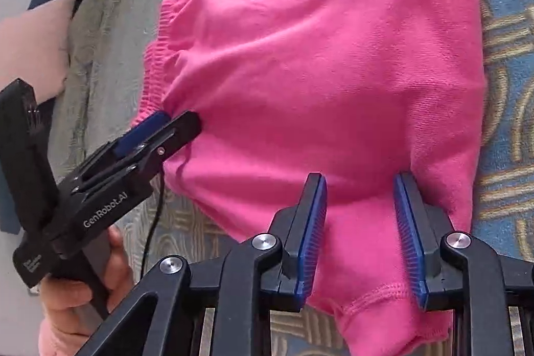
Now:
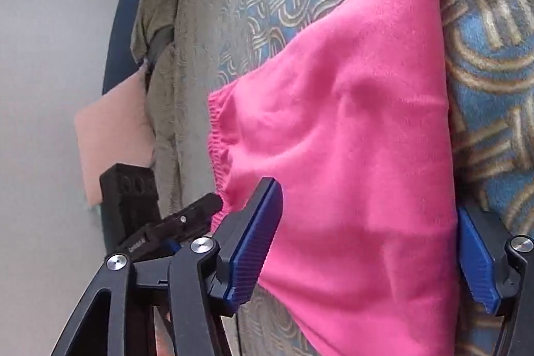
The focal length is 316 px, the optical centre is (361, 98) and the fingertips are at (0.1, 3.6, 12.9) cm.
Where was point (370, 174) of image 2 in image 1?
[403, 38]
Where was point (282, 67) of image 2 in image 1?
out of view
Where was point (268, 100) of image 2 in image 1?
out of view
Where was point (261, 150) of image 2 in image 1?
[238, 38]
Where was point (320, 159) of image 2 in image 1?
[330, 33]
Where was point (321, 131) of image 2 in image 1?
[335, 9]
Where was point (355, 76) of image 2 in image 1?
out of view
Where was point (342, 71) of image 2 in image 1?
out of view
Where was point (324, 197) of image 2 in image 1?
[334, 66]
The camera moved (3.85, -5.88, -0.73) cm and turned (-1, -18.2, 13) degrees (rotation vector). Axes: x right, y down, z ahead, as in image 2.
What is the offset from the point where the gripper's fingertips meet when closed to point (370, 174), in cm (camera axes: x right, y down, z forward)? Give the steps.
Match in image 1: (403, 38)
Lens distortion: small
With the camera's turn undone = (403, 38) rotated by (1, 18.2, -13) degrees = (495, 6)
Disparity in y = 6 - 174 = -168 px
Pixels from centre = 6 - 98 = -92 px
Depth = (focal length * move down - pixels from centre * move ahead) / disparity = (316 * (-5.88) - (-92) * (-0.73)) / (-168) = (-1858.08 - 67.16) / (-168) = -1925.24 / (-168) = 11.5 cm
Right of the camera = (x - centre x) * depth / focal length = (370 - 361) * 11.5 / 316 = 0.3 cm
Down from the camera = (y - centre y) * depth / focal length = (174 - 98) * 11.5 / 316 = 2.8 cm
From the fingertips = (right, down, depth) - fingertips = (0.3, 2.8, 11.5) - (0.1, 3.6, 12.9) = (0.2, -0.8, -1.4) cm
Would the fingertips close on that exact spot? maybe
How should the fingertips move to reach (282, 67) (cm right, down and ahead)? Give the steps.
Match in image 1: out of view, so can't triangulate
Estimated depth ≈ 17.5 cm
Right of the camera ≈ -4.5 cm
Down from the camera ≈ -1.8 cm
From the fingertips = (right, down, depth) - fingertips = (-4.5, -1.8, 17.5) - (0.1, 3.6, 12.9) = (-4.6, -5.4, 4.6) cm
Would the fingertips close on that exact spot? no
